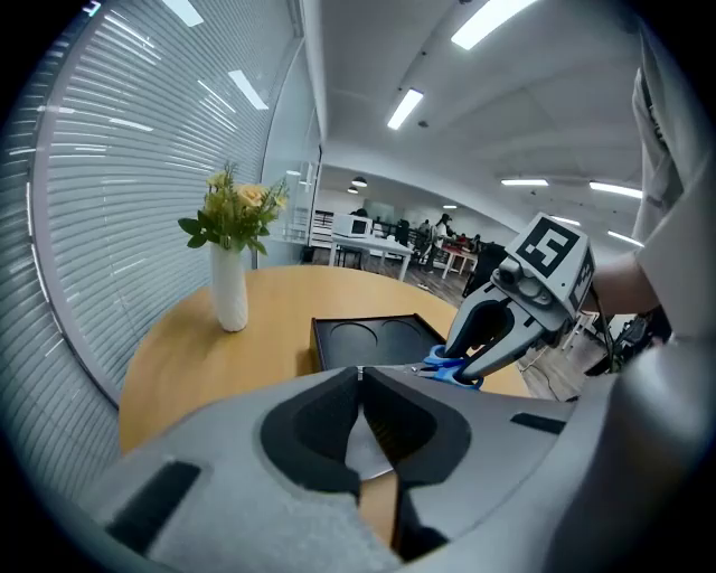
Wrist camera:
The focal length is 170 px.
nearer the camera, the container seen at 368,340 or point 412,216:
container seen at 368,340
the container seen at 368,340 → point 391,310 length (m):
0.29
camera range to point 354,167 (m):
3.67
